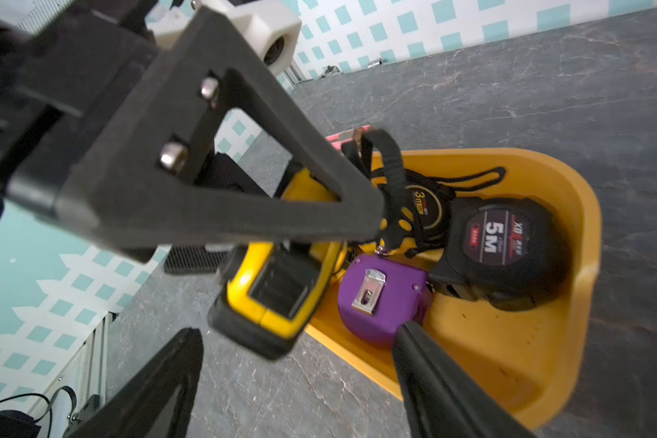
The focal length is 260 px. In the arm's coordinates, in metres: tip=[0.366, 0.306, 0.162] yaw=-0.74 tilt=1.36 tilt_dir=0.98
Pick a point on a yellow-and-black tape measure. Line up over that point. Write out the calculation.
Yellow-and-black tape measure: pixel (273, 295)
Spot straight below the gripper: (298, 347)
Gap right in the picture ~ 0.008 m (as if seen from straight overhead; perspective puts the point's pixel left of the landing spot)
Gap up in the picture ~ 0.005 m
Picture right, in the arm's axes = (cos(yaw), sin(yaw)) = (cos(-0.74), sin(-0.74)) = (0.738, -0.674)
Picture up, in the arm's axes = (-sin(yaw), cos(yaw)) = (0.674, 0.738)
Move = gap right * picture right + gap up * picture up = 0.008 * (0.738, -0.674) + 0.005 * (0.674, 0.738) = (0.009, -0.002) m
Goal = tip + move = (0.366, 0.306) + (0.009, -0.002) = (0.375, 0.304) m
Length of the move = sqrt(0.009**2 + (-0.002)**2) = 0.009 m
Lined up to begin with (within 0.02 m)? 0.009 < 0.02, so yes
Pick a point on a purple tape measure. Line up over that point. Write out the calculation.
Purple tape measure: pixel (377, 299)
Spot straight below the gripper: (298, 347)
Gap right in the picture ~ -0.003 m
Gap up in the picture ~ 0.070 m
Picture right, in the arm's axes = (cos(yaw), sin(yaw)) = (cos(-0.74), sin(-0.74)) = (0.738, -0.674)
Picture up, in the arm's axes = (-sin(yaw), cos(yaw)) = (0.674, 0.738)
Move = gap right * picture right + gap up * picture up = -0.003 * (0.738, -0.674) + 0.070 * (0.674, 0.738) = (0.045, 0.054) m
Goal = tip + move = (0.366, 0.306) + (0.045, 0.054) = (0.411, 0.360) m
Length of the move = sqrt(0.045**2 + 0.054**2) = 0.070 m
Lined up to begin with (within 0.02 m)? 0.070 >= 0.02, so no
